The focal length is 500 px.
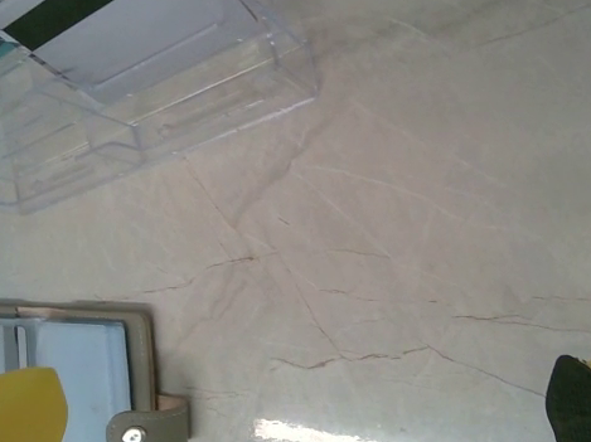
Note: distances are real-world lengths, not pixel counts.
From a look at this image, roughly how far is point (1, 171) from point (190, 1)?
194 millimetres

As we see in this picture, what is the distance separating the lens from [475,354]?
17.8 cm

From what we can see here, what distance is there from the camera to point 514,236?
169mm

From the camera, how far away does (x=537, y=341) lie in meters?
0.168

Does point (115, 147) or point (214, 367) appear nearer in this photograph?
point (214, 367)

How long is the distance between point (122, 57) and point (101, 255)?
0.372 feet

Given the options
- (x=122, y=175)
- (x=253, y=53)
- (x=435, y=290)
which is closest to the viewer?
(x=435, y=290)

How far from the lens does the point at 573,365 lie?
0.086 metres

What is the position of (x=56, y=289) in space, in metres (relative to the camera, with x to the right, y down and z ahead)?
(-0.134, 0.038, 0.279)

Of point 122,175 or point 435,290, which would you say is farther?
point 122,175

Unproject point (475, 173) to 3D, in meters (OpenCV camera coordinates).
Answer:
(0.064, -0.017, 0.174)

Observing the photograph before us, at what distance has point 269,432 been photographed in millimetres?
220

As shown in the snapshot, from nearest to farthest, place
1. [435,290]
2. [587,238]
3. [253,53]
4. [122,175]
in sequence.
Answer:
[587,238] → [435,290] → [253,53] → [122,175]

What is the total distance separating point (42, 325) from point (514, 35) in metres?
0.264

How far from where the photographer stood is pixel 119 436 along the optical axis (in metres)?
0.211

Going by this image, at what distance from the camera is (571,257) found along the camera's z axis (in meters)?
0.162

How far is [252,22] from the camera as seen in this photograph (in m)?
0.181

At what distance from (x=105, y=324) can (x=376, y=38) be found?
186 mm

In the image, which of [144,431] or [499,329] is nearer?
[499,329]

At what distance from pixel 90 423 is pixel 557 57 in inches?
10.47

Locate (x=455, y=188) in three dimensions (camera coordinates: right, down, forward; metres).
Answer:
(0.058, -0.012, 0.178)

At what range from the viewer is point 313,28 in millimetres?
200

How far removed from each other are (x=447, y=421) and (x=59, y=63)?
20.3 centimetres
